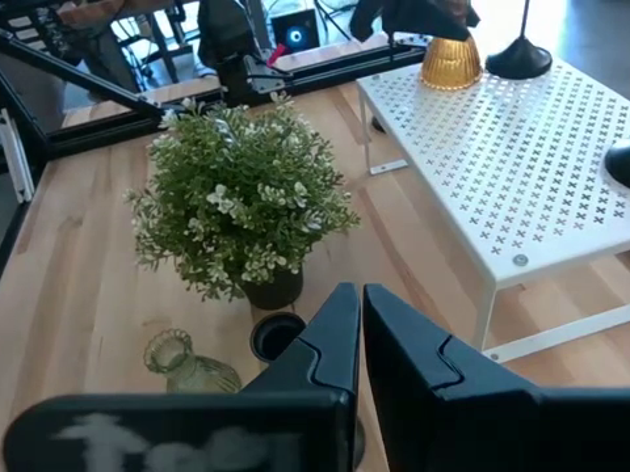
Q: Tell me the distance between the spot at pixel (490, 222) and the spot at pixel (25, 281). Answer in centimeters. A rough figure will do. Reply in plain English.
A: The spot at pixel (490, 222) and the spot at pixel (25, 281) are 57cm apart.
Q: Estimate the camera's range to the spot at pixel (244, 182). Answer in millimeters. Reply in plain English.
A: In camera coordinates, the spot at pixel (244, 182) has a depth of 326mm.
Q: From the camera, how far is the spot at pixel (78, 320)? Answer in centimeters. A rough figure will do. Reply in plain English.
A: The range from the camera to the spot at pixel (78, 320) is 50cm.
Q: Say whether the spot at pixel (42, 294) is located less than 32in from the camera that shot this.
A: yes
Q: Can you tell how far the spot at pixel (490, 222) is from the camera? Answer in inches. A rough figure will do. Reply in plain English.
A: The spot at pixel (490, 222) lies at roughly 12in from the camera.
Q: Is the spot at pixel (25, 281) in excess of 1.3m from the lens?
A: no
